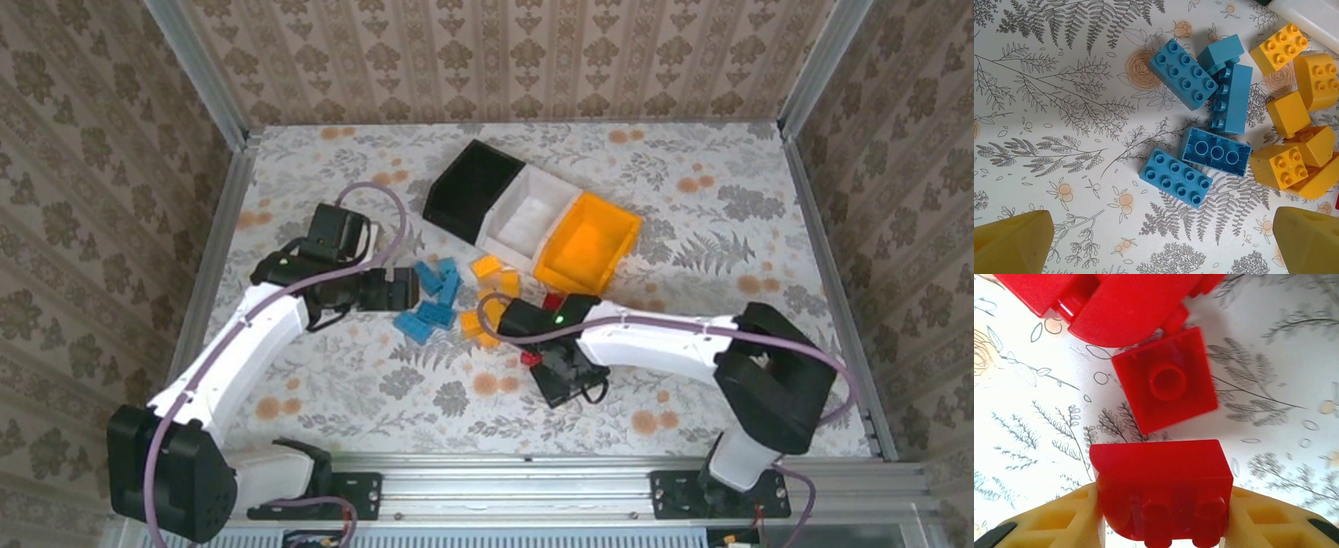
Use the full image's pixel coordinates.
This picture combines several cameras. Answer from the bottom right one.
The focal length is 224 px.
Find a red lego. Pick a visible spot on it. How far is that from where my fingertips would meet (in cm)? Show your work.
Where the fingertips would meet: pixel (1160, 495), depth ~ 9.3 cm
Red lego: pixel (1162, 485), depth ~ 7.0 cm
Ahead = object depth - fingertip depth = 7.0 - 9.3 = -2.3 cm
Right of the fingertips ~ 0.0 cm
Down from the fingertips ~ -1.2 cm
Straight-line distance = sqrt(ahead**2 + right**2 + down**2) = sqrt((-2.3)**2 + 0.0**2 + (-1.2)**2) = 2.6 cm
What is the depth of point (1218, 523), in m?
0.075
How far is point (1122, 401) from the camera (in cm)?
10.5
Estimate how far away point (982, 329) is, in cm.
8.7
